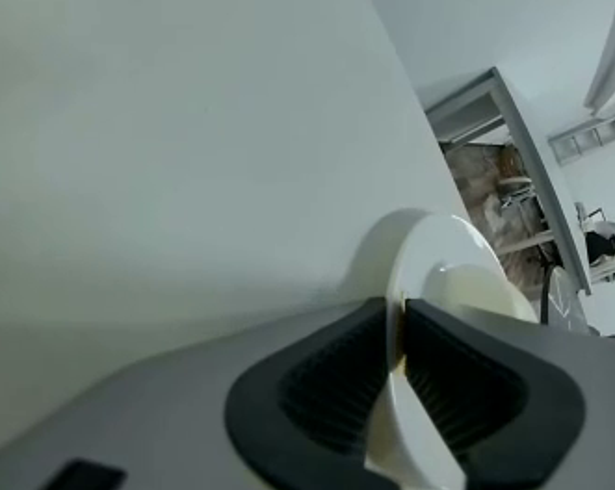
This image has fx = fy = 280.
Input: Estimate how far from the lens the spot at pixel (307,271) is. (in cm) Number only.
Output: 11.7
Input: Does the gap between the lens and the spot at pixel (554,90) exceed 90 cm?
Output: yes
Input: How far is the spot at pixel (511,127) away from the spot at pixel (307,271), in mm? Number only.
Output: 1149
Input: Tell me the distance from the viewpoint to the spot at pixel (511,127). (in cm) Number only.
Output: 82.5
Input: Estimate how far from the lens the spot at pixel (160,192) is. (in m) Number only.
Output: 0.093
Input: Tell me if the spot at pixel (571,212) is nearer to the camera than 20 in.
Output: no
